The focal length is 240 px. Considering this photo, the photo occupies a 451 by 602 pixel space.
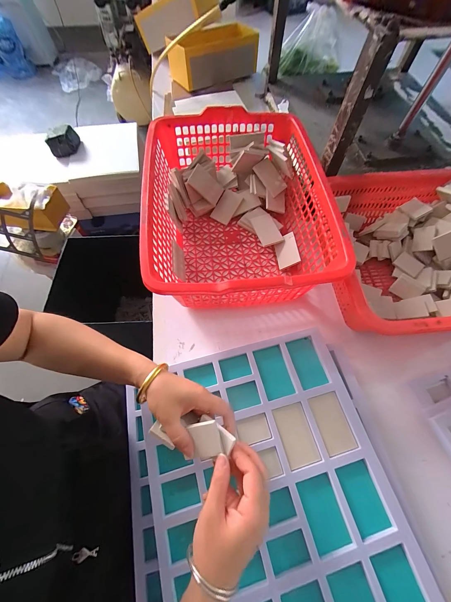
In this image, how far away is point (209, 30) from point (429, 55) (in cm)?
74.5

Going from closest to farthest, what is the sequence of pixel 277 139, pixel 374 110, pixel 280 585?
pixel 280 585, pixel 277 139, pixel 374 110

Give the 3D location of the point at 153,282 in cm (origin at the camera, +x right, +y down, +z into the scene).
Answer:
(-11.2, -2.8, 36.9)

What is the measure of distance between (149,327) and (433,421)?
685 millimetres

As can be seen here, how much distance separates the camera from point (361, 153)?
0.636 metres

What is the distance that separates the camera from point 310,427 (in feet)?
1.296

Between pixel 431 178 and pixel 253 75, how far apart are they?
79.6 centimetres

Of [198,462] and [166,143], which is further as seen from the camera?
[166,143]

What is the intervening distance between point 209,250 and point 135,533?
0.546m

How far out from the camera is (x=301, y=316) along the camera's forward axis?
528 mm

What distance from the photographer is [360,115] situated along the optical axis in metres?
0.426

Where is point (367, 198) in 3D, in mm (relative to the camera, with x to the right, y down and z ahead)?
(336, -241, 559)

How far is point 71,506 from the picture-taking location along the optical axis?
13.34 inches

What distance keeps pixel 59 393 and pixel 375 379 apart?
62.5 centimetres

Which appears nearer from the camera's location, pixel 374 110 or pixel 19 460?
pixel 19 460

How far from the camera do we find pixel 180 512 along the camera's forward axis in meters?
0.343

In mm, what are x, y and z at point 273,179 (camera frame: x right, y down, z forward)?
(121, -304, 594)

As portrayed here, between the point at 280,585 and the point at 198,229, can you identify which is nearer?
the point at 280,585

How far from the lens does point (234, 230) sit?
62.9 centimetres

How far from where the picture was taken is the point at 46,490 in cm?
33.1

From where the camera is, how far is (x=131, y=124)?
1307mm

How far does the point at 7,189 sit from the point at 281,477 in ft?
4.453

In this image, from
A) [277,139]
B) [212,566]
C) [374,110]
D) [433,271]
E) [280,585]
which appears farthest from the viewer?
[374,110]
